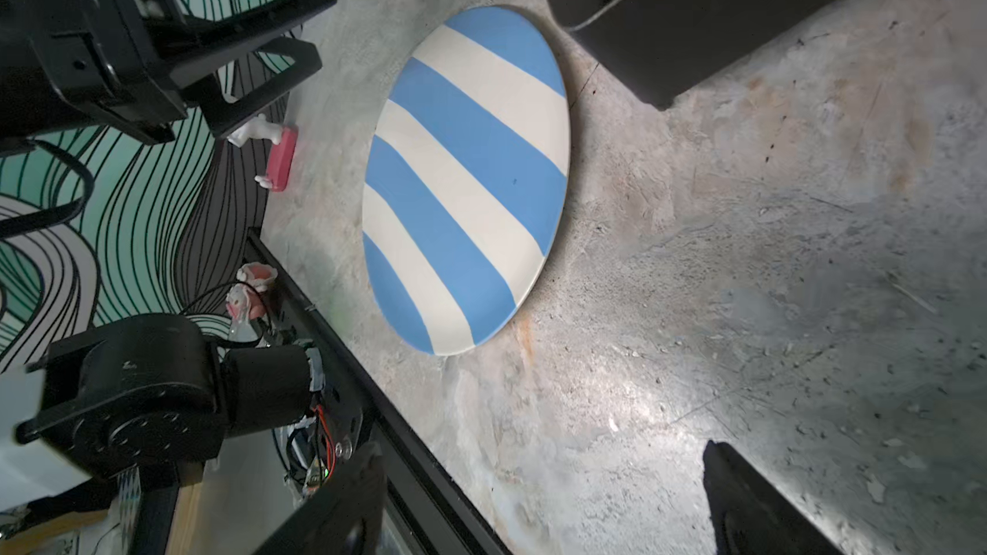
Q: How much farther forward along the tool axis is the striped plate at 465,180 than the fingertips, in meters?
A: Estimated 0.175 meters.
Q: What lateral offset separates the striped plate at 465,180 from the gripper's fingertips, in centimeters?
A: For the striped plate at 465,180: 4.5 centimeters left.
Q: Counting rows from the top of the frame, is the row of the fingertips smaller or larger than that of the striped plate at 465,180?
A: The row number is larger for the fingertips.
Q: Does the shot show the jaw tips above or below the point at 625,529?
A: In the shot, the jaw tips are above the point at 625,529.
